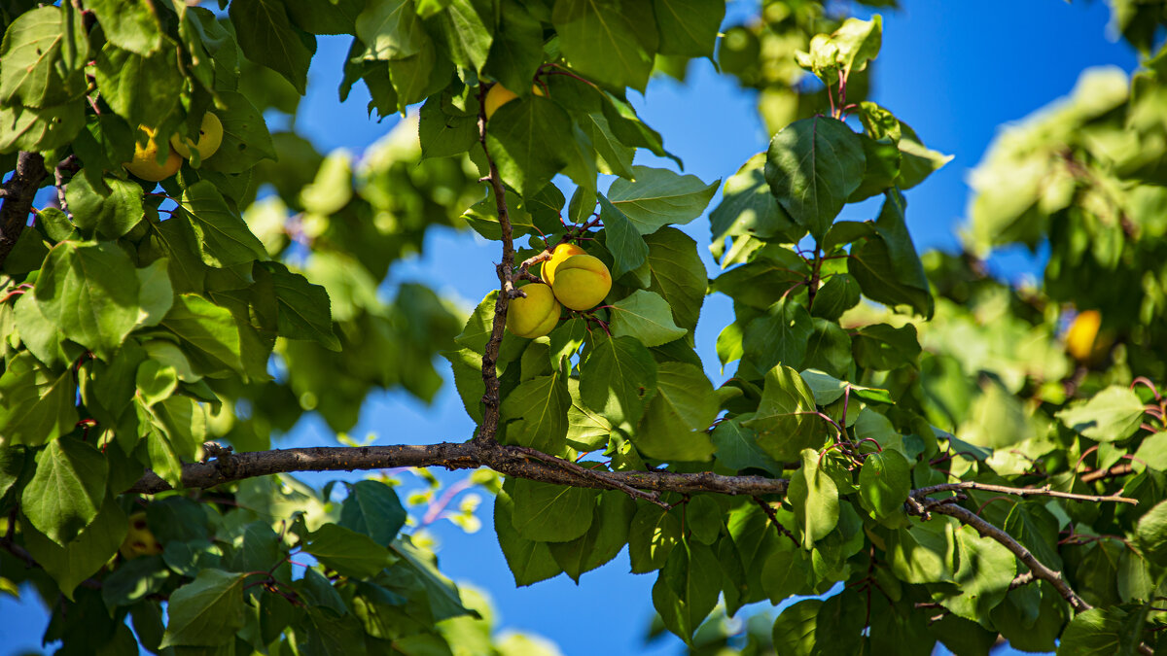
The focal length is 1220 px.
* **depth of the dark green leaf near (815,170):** 810mm
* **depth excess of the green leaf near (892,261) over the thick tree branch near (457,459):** 141mm
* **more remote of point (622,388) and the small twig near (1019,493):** the small twig near (1019,493)
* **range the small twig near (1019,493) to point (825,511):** 168mm
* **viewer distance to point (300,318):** 763mm
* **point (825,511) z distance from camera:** 705mm
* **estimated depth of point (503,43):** 597mm
